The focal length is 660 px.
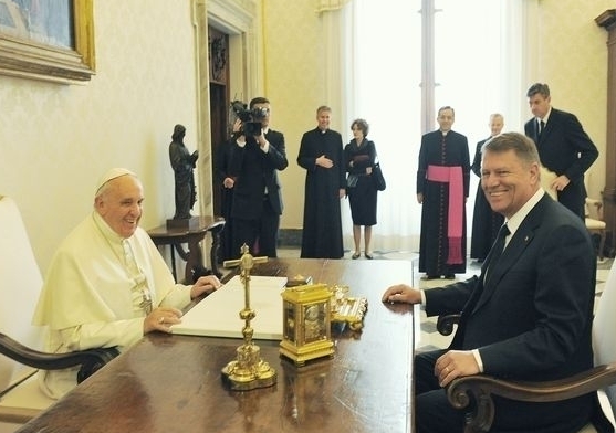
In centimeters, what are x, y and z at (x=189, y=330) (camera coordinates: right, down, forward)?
(-33, 32, 185)

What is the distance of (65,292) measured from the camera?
2.07 metres

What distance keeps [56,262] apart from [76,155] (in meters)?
1.53

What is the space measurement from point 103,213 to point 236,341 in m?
0.74

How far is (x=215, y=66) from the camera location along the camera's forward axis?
6.59 m

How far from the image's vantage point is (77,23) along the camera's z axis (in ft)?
10.9

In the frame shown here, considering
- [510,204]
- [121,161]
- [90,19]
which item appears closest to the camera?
[510,204]

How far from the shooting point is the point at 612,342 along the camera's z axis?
6.12 ft

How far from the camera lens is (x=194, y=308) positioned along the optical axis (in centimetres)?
205

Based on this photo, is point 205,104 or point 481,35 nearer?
point 205,104

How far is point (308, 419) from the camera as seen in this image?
1299 millimetres

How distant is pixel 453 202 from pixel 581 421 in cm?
411

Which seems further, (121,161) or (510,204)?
(121,161)

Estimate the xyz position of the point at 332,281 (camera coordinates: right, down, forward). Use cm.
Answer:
(9, 24, 247)

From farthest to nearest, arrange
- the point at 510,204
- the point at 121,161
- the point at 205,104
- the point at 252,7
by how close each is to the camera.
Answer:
1. the point at 252,7
2. the point at 205,104
3. the point at 121,161
4. the point at 510,204

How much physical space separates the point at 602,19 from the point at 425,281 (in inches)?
134

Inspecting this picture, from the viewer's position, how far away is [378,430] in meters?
1.25

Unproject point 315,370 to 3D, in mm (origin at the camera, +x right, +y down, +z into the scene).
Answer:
(18, 360, 1554)

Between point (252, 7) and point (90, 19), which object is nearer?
point (90, 19)

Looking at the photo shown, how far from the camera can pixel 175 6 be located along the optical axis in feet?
16.1

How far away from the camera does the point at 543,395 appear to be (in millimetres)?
1656

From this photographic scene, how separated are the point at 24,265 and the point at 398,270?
143 cm

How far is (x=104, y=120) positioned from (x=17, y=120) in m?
0.85
